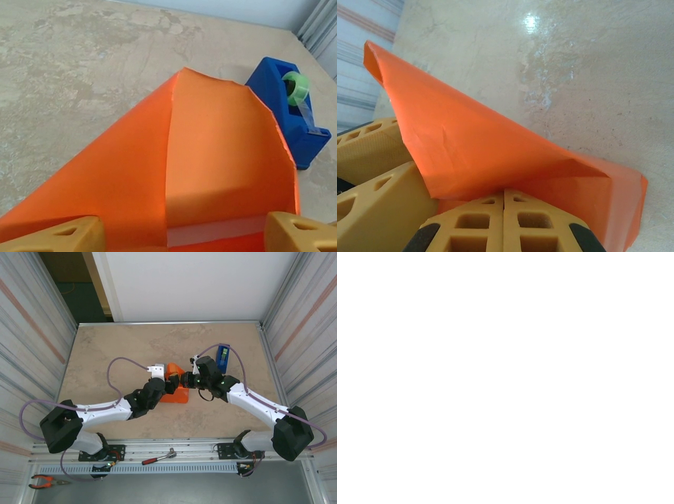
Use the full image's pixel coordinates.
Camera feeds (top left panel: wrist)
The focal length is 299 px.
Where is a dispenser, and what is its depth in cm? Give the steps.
Position in the image: (286, 109)
Edge pixels: (262, 60), (319, 152)
Size in the image = √((319 − 262)² + (152 − 60)²) = 108 px
True size ≈ 15.1 cm
Distance from the camera = focal length × true size / size in the image = 299 × 15.1 / 108 = 41.8 cm
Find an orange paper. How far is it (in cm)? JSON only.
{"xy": [206, 136], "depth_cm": 9.9}
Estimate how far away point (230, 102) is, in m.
0.102
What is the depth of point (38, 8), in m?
0.433
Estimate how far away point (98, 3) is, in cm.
49.9
